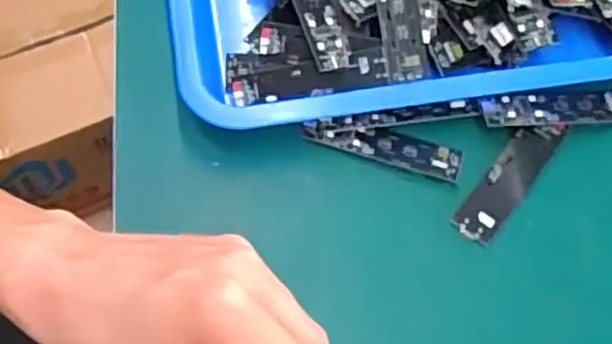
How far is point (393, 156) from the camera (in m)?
0.391
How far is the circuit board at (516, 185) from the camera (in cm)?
38.1
